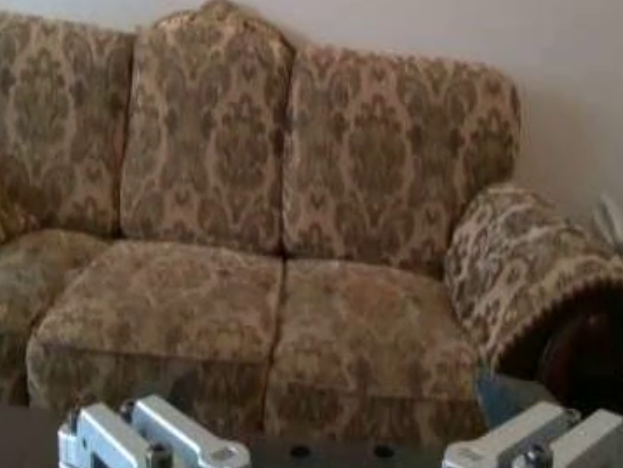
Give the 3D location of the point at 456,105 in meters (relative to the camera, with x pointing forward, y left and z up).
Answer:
(1.813, -0.465, 0.311)

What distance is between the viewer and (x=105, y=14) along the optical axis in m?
2.078

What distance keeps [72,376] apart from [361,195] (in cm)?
94.3

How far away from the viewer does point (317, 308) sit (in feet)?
4.901

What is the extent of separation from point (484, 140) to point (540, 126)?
445 mm

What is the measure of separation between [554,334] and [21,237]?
1.507 m

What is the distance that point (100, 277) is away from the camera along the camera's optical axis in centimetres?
154.2

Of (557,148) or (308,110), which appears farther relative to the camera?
(557,148)

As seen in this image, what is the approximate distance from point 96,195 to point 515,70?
153.1cm

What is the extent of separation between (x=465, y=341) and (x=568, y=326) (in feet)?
0.795

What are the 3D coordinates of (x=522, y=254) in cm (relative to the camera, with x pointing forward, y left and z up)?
(139.5, -51.6, -3.7)

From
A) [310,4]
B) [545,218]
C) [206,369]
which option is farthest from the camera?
[310,4]

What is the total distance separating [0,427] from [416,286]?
3.769 feet

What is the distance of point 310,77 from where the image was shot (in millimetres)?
1837

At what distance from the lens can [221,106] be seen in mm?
1837

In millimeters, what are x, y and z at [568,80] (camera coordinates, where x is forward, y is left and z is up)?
(2102, -955, 428)

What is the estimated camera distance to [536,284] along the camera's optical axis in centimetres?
130.5

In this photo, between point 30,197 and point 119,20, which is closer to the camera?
point 30,197

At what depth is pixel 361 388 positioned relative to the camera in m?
1.286

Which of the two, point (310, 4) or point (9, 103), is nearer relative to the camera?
point (9, 103)

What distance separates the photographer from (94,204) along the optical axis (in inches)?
72.25

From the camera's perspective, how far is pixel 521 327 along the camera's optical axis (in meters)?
1.280

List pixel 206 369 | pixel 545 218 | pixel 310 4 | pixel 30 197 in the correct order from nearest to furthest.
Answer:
pixel 206 369, pixel 545 218, pixel 30 197, pixel 310 4
